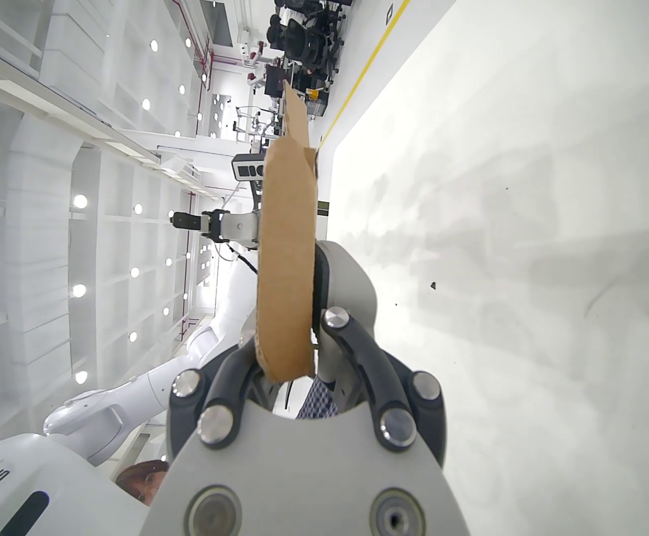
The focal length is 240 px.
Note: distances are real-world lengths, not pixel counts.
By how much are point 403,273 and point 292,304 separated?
10.26 inches

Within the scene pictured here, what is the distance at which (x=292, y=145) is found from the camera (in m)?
0.091

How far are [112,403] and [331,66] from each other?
12.388 ft

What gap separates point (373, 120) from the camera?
442 millimetres

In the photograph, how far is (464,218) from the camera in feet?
0.728

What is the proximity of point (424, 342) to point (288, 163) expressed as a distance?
256 mm

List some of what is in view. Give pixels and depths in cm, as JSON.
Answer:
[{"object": "cardboard", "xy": [286, 243], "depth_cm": 8.8}]

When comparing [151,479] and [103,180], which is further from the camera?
[103,180]

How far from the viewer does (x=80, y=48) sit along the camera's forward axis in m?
2.941

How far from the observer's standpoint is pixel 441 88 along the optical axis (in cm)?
25.8

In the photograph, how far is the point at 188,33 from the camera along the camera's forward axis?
527.5cm

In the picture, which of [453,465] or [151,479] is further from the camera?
[151,479]

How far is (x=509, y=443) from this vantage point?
156 mm

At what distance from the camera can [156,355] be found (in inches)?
214.52

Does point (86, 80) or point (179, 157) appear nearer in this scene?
point (86, 80)

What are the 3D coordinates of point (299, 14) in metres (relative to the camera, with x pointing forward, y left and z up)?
(2.662, 0.229, 2.889)

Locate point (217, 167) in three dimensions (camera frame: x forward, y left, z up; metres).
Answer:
(4.971, 2.139, 1.882)

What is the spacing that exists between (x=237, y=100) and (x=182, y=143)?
229.8cm
